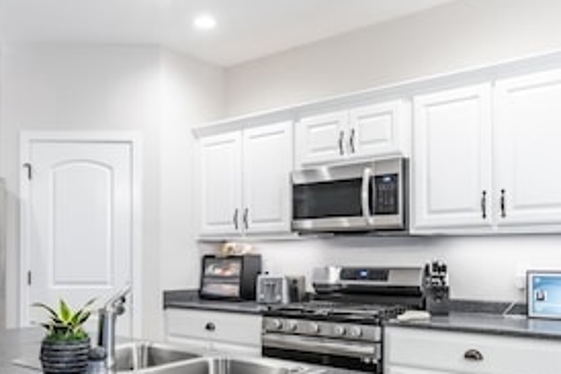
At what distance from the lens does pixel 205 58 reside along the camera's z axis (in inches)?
190

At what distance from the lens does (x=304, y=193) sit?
395 cm

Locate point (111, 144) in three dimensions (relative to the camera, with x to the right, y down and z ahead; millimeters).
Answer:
(-1269, -307, 4350)

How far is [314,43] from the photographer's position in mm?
4542

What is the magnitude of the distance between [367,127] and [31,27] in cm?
240

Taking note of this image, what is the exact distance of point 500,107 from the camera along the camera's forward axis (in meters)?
3.23

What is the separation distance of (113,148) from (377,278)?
2.14 meters

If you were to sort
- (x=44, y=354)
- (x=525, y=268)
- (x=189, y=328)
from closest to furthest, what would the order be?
(x=44, y=354) → (x=525, y=268) → (x=189, y=328)

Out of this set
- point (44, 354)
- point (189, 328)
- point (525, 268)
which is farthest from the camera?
point (189, 328)

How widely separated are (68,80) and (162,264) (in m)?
1.54

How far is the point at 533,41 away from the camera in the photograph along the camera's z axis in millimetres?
3537

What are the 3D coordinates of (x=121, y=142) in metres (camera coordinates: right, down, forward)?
(-1.19, -0.32, 4.35)

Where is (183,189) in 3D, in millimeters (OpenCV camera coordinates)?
(-768, 30, 4543)

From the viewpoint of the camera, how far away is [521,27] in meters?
3.59

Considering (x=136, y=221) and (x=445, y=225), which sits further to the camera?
(x=136, y=221)

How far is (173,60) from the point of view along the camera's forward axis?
460 centimetres

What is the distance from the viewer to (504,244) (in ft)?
11.3

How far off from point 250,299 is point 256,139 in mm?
1157

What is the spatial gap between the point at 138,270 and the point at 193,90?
1.52 m

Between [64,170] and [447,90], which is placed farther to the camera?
[64,170]

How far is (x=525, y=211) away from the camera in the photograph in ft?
10.2

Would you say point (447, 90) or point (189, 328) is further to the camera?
point (189, 328)

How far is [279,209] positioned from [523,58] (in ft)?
5.72
